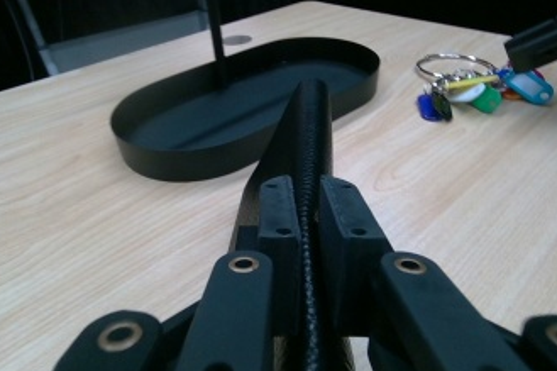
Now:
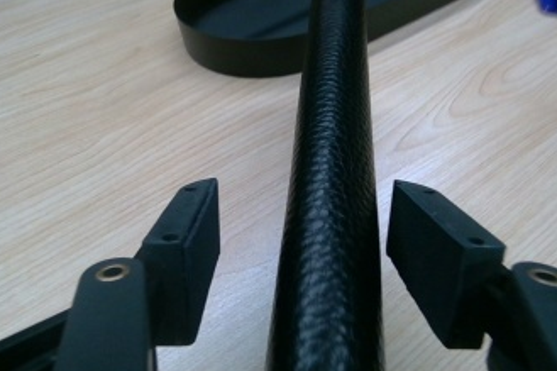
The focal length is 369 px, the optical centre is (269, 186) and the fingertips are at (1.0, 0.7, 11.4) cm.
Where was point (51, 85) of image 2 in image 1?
out of view
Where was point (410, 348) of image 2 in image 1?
out of view
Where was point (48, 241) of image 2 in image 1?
out of view
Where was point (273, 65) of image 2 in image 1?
[198, 170]
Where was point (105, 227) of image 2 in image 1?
[24, 338]
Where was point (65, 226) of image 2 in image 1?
out of view
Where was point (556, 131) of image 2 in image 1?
[434, 219]
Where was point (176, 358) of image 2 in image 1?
out of view
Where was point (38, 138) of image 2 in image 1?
out of view
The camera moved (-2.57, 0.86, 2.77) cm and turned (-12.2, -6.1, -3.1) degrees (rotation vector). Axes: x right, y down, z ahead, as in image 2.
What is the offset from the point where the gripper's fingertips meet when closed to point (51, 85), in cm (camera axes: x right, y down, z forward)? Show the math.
Match in image 1: out of view, so can't triangulate
Estimated depth ≈ 28.9 cm
Right of the camera ≈ -17.2 cm
Down from the camera ≈ -8.0 cm
From the fingertips = (right, down, depth) - fingertips = (-17.2, -8.0, 28.9) - (1.0, 0.7, 11.4) = (-18.2, -8.7, 17.5) cm
If I closed now, would that point be between the fingertips? no
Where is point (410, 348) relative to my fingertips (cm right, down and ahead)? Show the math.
Match in image 1: out of view, so can't triangulate
Estimated depth ≈ 14.4 cm
Right of the camera = (x - centre x) × depth / focal length = (410 - 269) × 14.4 / 369 = 5.5 cm
Down from the camera = (y - centre y) × depth / focal length = (348 - 186) × 14.4 / 369 = 6.3 cm
From the fingertips = (right, down, depth) - fingertips = (5.5, 6.3, 14.4) - (1.0, 0.7, 11.4) = (4.5, 5.6, 3.0) cm
If I closed now, would that point be between the fingertips? no
